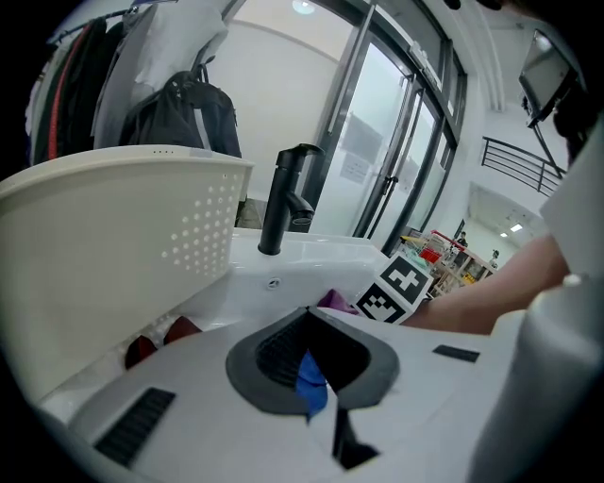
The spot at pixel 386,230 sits 183.1 cm from the camera.
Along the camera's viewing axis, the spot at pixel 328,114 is 79.5 cm out.
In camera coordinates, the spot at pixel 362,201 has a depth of 139.2 cm.
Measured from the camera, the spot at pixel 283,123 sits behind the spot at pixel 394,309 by 62.9 cm.
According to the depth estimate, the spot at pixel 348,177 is 117.5 cm from the camera.
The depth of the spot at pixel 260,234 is 29.9 cm.
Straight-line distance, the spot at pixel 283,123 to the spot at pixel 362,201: 103.5 cm.
